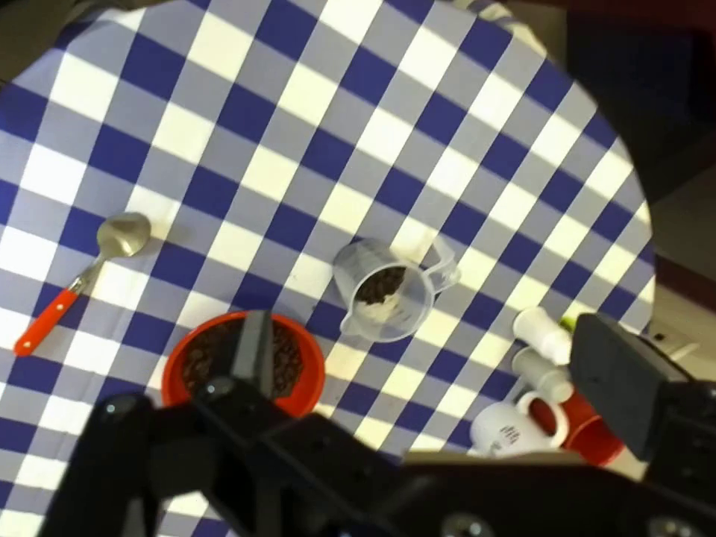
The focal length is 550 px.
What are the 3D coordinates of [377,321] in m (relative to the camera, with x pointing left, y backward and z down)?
(-0.020, -0.571, 0.055)

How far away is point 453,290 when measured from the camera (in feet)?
2.08

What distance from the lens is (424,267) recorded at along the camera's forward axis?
0.61 meters

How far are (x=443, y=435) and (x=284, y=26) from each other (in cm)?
53.4

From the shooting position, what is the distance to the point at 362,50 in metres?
0.49

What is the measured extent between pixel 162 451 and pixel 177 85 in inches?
16.51

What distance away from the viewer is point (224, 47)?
45.6 cm

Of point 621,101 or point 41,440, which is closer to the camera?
point 41,440

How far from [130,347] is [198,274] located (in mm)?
106

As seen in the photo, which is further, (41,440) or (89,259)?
(41,440)

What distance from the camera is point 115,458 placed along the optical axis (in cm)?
8.9

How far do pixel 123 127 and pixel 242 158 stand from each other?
10.5 centimetres

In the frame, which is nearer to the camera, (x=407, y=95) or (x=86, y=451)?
(x=86, y=451)

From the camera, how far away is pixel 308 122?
50.4cm

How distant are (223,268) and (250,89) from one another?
17.5 centimetres

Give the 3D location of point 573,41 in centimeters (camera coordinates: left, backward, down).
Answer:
(-45.5, -120.3, -48.3)

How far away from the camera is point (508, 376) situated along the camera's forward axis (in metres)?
0.72

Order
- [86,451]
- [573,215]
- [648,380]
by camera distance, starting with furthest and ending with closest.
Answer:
[573,215] → [648,380] → [86,451]

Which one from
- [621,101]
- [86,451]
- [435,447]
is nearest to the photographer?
[86,451]

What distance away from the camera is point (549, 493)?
0.09m

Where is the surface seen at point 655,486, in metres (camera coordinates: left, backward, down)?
(-0.044, -0.085, 0.032)

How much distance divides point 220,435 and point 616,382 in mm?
100

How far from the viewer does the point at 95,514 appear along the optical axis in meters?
0.08
